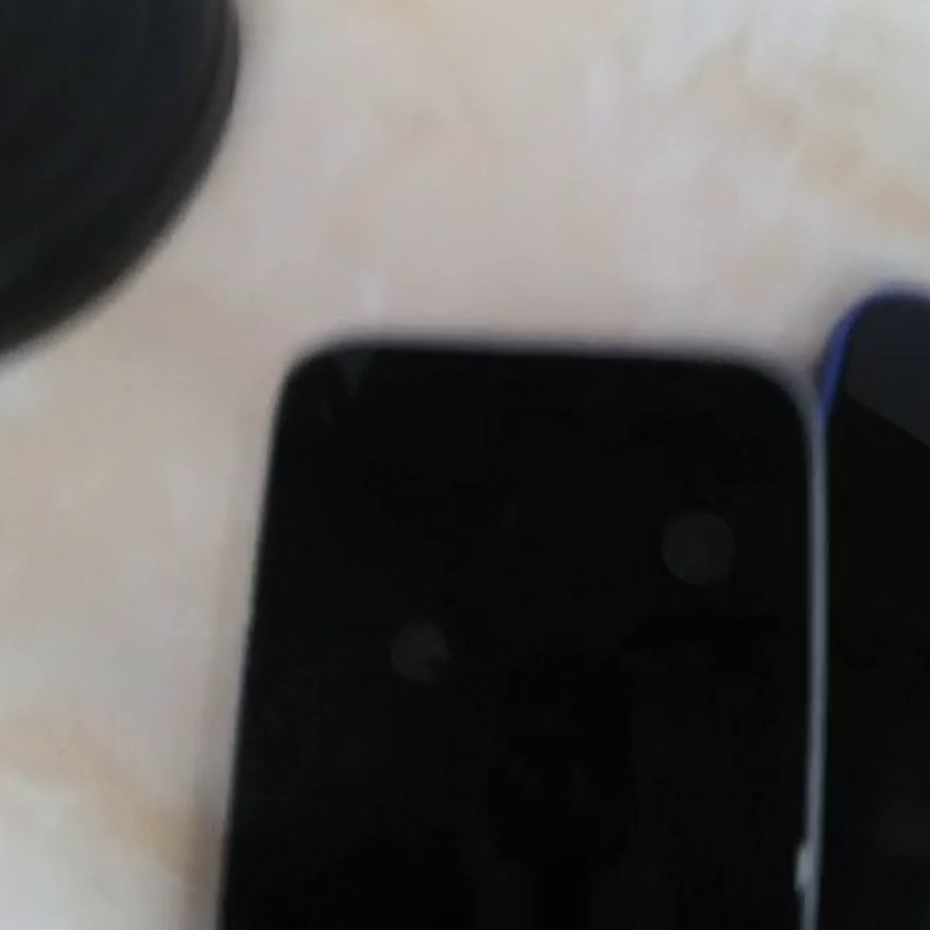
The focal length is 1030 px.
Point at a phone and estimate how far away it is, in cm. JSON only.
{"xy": [526, 698], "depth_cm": 12.7}
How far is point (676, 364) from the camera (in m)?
0.141
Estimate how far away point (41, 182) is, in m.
0.140
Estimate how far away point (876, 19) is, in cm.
17.1
